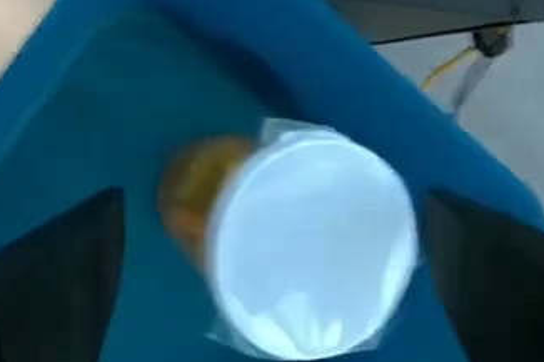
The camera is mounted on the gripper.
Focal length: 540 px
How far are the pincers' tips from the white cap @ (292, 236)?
approx. 0.8 cm

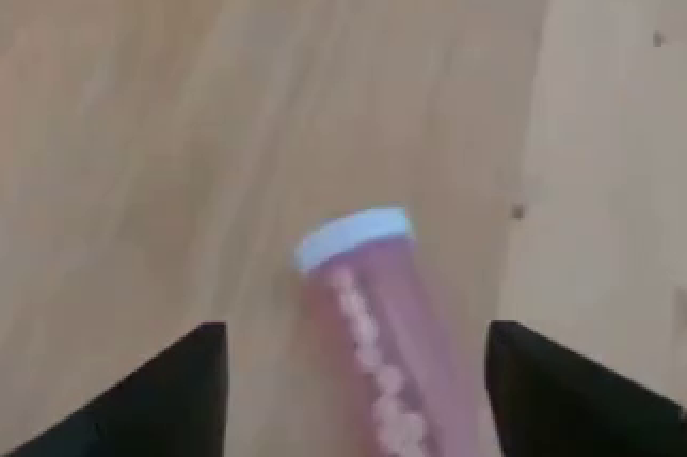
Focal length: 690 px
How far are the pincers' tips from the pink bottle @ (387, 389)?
approx. 5.0 cm

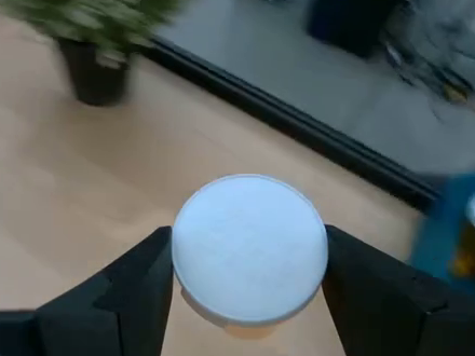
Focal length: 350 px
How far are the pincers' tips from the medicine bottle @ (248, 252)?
approx. 1.4 cm

